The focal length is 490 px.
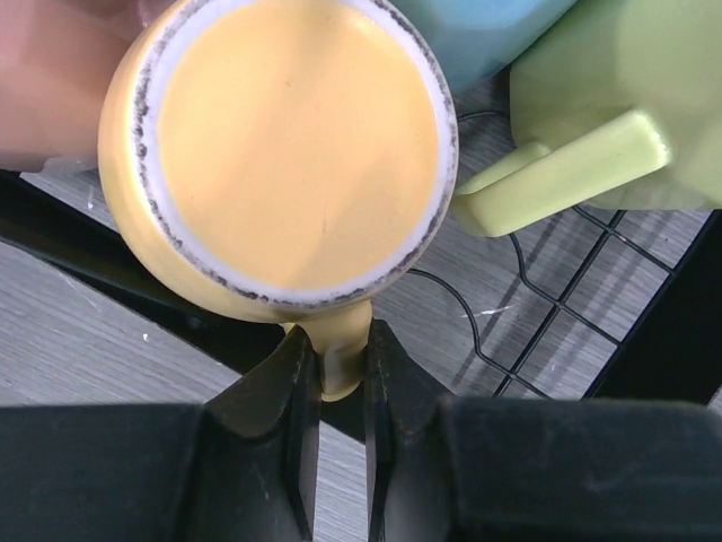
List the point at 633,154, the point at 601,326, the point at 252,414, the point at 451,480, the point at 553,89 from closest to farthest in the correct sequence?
the point at 451,480
the point at 252,414
the point at 633,154
the point at 553,89
the point at 601,326

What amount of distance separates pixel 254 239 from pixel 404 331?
5.83 inches

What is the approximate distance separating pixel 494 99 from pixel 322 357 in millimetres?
139

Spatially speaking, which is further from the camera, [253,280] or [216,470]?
[253,280]

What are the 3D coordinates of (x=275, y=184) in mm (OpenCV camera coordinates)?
(-15, -15, 87)

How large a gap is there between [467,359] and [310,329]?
130mm

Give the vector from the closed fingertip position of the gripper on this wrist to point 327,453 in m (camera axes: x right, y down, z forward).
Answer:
(-0.010, 0.070, 0.086)

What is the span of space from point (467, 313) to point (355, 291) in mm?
138

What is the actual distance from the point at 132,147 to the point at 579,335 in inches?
8.26

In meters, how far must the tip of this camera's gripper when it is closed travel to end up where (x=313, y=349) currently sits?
0.024

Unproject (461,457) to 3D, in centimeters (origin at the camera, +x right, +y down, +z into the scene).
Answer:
(0.7, 1.3, 3.4)

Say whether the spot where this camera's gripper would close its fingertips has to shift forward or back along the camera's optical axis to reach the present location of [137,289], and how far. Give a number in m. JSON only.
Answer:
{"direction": "back", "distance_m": 0.019}

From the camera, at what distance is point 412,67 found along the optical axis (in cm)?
9.2

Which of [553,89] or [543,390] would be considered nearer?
[553,89]

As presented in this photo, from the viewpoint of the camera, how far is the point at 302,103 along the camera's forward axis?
3.41 inches

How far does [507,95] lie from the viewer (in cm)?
20.4

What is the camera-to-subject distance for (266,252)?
3.50 inches

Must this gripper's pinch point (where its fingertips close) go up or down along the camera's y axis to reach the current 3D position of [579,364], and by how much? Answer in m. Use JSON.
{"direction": "down", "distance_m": 0.025}

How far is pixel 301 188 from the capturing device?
0.089 meters

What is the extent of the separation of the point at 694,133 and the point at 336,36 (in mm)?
74

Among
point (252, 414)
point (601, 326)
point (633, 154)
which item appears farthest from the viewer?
point (601, 326)

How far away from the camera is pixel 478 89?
203 mm

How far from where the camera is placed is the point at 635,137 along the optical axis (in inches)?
4.29

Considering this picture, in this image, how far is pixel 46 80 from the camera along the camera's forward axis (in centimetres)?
9.6

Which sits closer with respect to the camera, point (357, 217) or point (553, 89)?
point (357, 217)

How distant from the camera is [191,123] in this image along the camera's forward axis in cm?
8.3

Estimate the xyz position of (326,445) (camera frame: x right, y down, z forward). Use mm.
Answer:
(-17, 84, 235)
